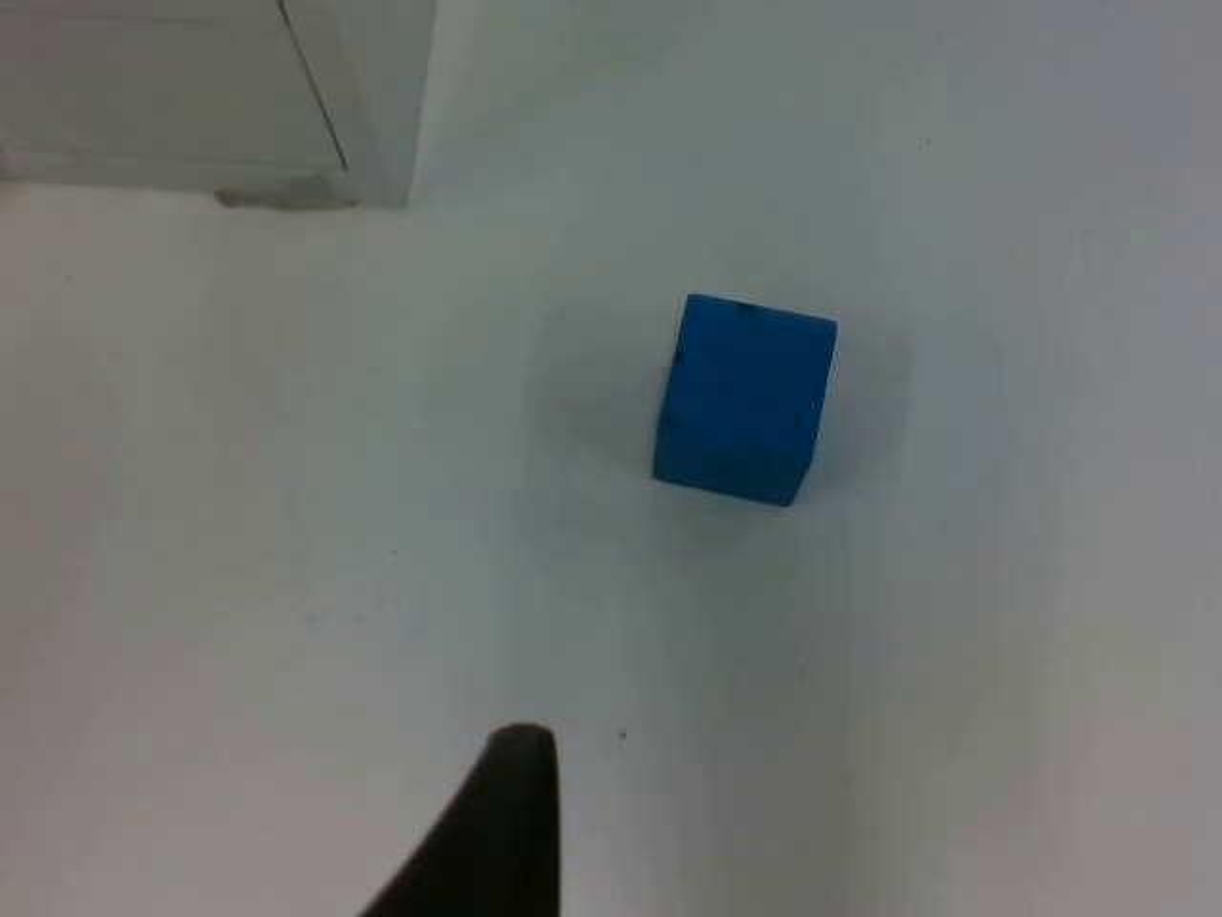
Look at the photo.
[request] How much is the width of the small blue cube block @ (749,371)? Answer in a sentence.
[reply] Measured across, the small blue cube block @ (749,371) comes to 4.8 centimeters.
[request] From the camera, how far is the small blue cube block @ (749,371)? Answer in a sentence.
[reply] The camera is separated from the small blue cube block @ (749,371) by 37.0 centimeters.
